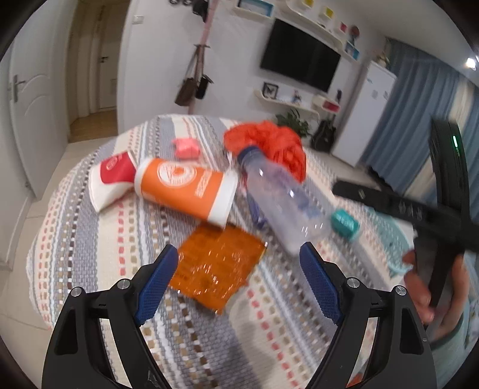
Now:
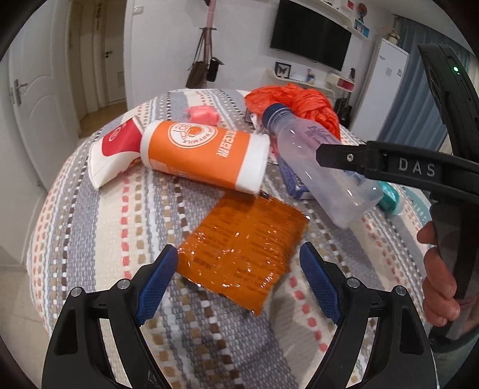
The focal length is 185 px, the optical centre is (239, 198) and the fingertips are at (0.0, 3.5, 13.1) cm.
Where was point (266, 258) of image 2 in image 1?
[229, 274]
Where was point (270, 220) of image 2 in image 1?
[234, 245]
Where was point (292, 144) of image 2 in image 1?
[259, 182]
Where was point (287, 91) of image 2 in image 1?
[262, 129]
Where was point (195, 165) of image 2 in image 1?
[177, 200]
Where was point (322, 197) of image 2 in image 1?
[278, 228]
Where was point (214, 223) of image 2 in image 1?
[191, 246]
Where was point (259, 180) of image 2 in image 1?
[226, 216]
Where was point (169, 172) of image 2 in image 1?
[157, 202]
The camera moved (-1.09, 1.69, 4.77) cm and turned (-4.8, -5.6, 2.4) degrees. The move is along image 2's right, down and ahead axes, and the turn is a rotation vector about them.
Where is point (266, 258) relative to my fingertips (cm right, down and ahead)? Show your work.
In image 1: (229, 274)
Lens distortion: too large to triangulate
Depth by eye ≈ 13.0 cm
Right of the camera ≈ 1.9 cm
Down from the camera ≈ 4.5 cm
Offset = (right, down, depth) - fingertips = (1.9, 4.5, 13.0) - (0.0, 3.5, 13.1) = (1.9, 1.0, -0.1) cm
Between the fingers? yes
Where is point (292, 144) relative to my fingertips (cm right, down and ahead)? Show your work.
In image 1: (259, 182)
Lens distortion: too large to triangulate
Depth by eye ≈ 18.2 cm
Right of the camera ≈ 5.4 cm
Down from the camera ≈ -5.6 cm
Offset = (right, down, depth) - fingertips = (5.4, -5.6, 18.2) - (0.0, 3.5, 13.1) = (5.4, -9.1, 5.1) cm
Between the fingers? no
